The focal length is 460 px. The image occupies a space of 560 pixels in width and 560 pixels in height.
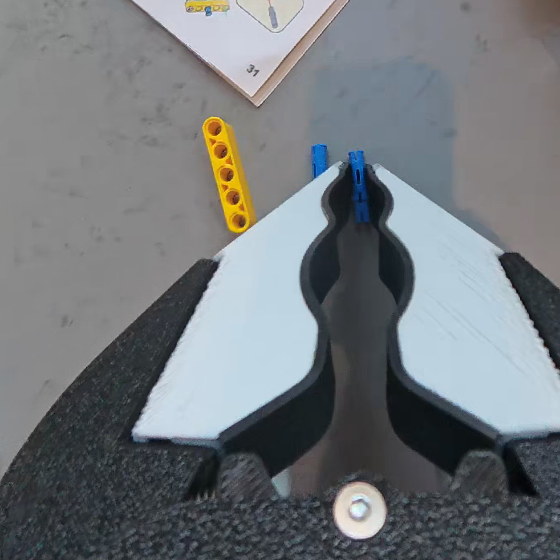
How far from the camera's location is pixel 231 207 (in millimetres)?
156

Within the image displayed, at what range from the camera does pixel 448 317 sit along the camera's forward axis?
0.080 m

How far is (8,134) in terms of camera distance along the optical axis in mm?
184

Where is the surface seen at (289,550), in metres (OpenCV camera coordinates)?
(0.002, 0.028, 0.053)

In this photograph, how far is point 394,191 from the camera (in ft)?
0.370

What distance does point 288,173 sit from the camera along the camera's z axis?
15.6 centimetres

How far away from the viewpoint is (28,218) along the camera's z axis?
18.5 centimetres

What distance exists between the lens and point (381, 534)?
5.4 centimetres

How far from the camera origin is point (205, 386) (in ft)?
0.248

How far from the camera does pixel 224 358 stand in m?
0.080
